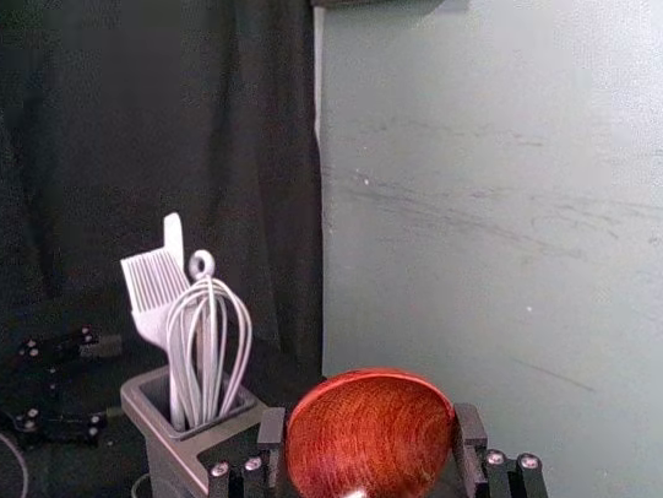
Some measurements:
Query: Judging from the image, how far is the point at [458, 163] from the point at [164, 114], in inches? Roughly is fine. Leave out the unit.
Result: 19
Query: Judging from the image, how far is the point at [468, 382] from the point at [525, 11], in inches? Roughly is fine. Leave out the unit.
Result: 22
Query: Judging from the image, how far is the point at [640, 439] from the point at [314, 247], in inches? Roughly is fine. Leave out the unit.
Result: 24
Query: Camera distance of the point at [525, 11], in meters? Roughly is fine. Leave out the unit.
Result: 0.62
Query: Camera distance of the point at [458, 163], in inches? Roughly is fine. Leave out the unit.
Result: 29
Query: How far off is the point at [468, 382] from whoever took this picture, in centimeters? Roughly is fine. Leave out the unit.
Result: 82
